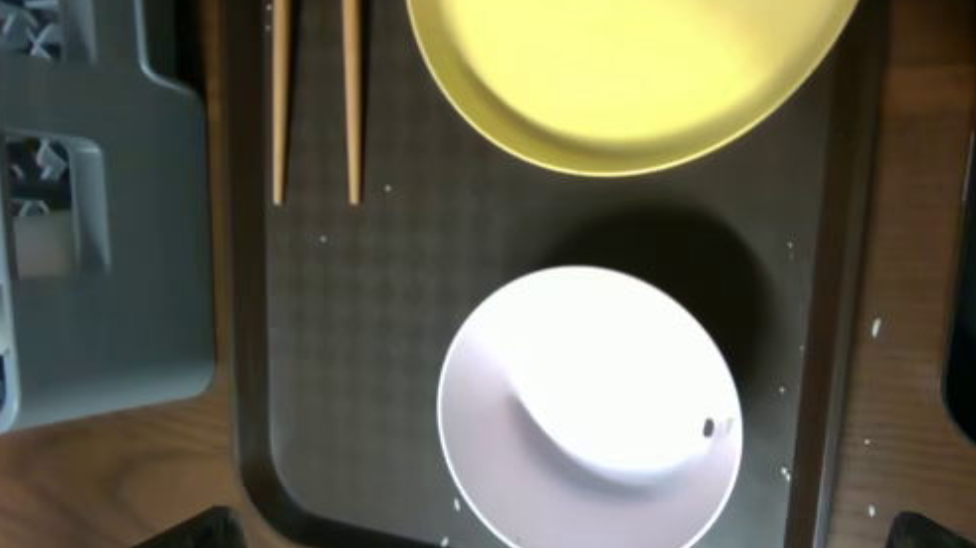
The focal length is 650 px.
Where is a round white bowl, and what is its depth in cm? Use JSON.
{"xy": [592, 425], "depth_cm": 28.9}
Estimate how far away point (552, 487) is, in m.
0.285
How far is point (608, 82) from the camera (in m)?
0.266
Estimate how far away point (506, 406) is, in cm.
28.9
